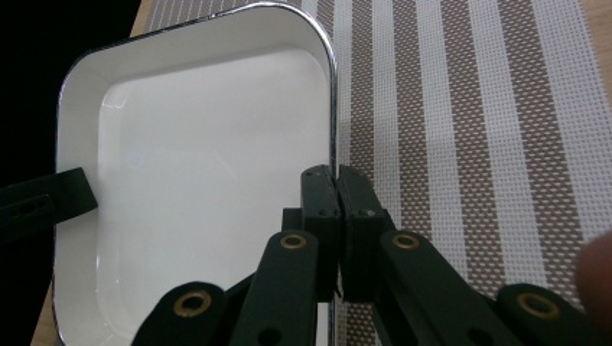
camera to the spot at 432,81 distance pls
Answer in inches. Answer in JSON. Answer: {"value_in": 5.5}
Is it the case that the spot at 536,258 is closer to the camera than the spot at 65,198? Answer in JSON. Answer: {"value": true}
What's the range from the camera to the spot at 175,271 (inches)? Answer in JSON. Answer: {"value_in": 5.6}
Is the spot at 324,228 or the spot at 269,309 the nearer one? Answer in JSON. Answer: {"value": "spot at 269,309"}
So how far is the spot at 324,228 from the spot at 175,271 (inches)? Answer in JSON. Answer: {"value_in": 3.9}
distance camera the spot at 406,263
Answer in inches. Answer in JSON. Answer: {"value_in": 2.4}
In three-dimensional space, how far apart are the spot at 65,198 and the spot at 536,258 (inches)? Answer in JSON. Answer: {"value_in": 7.7}
